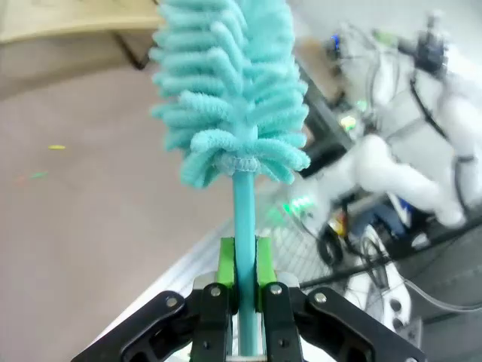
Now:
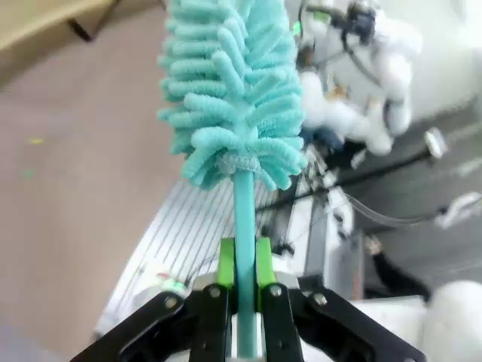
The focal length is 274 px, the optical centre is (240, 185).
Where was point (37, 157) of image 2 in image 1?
[52, 162]
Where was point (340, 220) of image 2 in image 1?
[398, 309]
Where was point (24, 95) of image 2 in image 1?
[58, 100]
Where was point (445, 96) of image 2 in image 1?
out of view
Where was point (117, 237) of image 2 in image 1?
[120, 274]
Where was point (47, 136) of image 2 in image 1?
[70, 144]
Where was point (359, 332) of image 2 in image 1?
on the gripper
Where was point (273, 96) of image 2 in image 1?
moved
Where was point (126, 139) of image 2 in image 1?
[159, 171]
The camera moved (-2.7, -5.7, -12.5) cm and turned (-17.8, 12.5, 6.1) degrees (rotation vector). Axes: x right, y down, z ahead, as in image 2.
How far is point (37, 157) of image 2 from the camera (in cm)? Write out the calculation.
Same point in image 1: (52, 162)
Lens distortion: too large to triangulate
Depth ≈ 41.9 cm
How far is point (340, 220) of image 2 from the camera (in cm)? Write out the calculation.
Same point in image 1: (398, 309)
Lens distortion: too large to triangulate
Depth ≈ 143.7 cm
